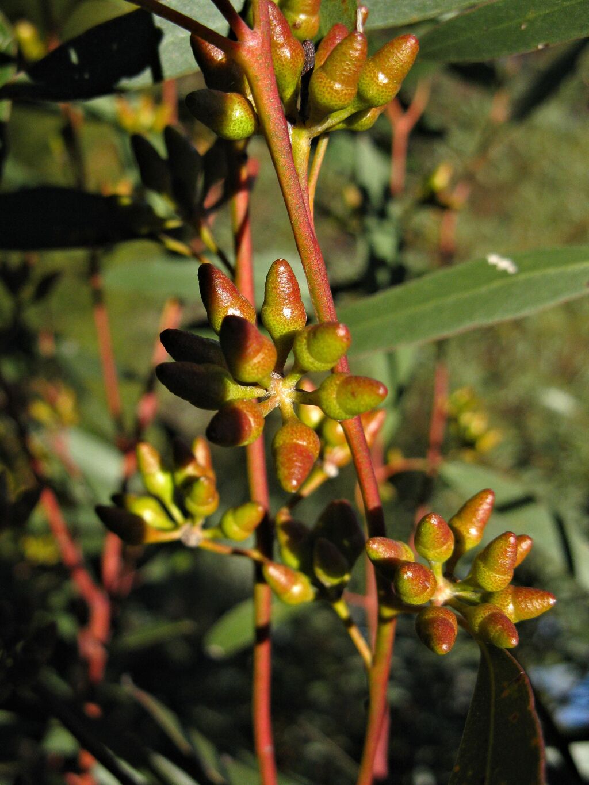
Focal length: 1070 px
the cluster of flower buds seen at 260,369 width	23 mm
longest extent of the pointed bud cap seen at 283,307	12 mm
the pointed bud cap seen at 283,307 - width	5 mm
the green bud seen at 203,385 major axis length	13 mm
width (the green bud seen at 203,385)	5 mm
